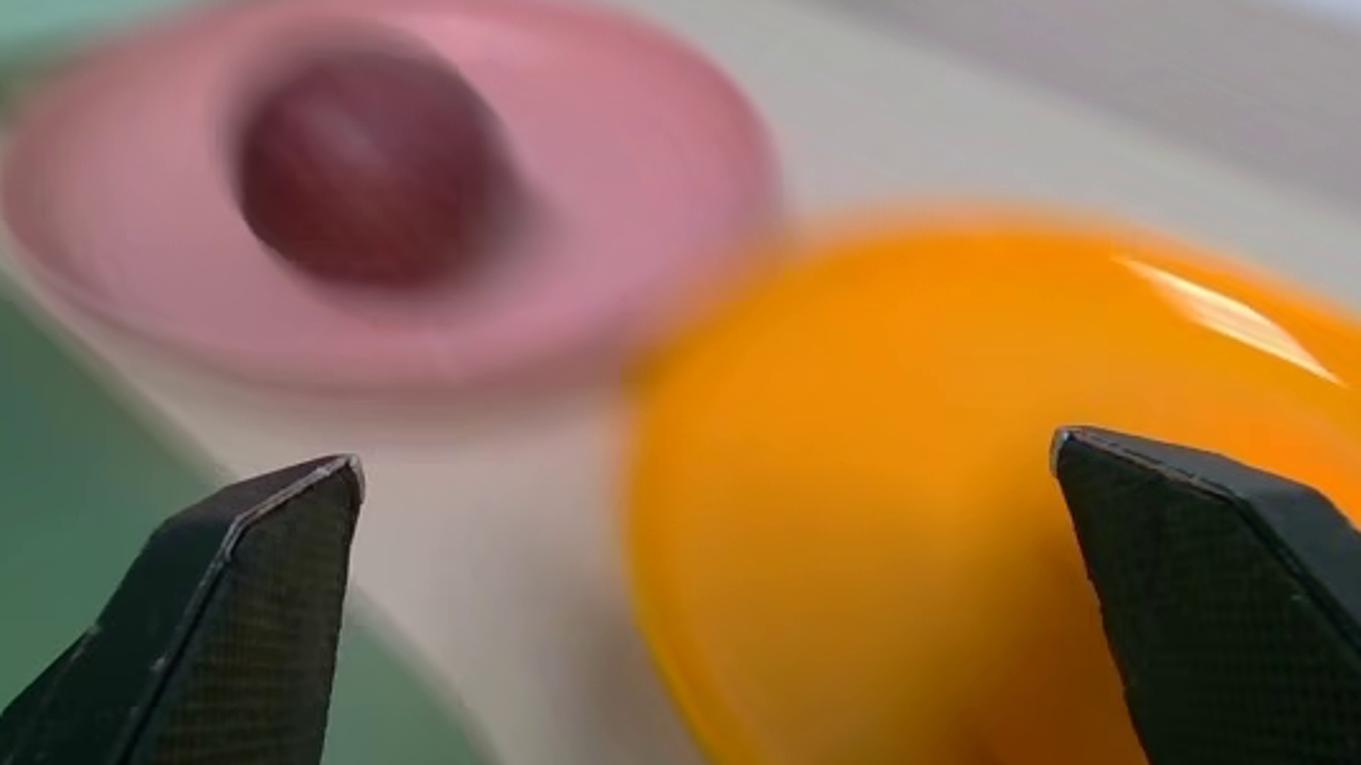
Q: Would the red-purple ball make it through a 3 centimetres-wide passage? Return a boolean.
A: false
Q: Say the depth of the red-purple ball. Say it as you would aloud.
A: twenty-three centimetres
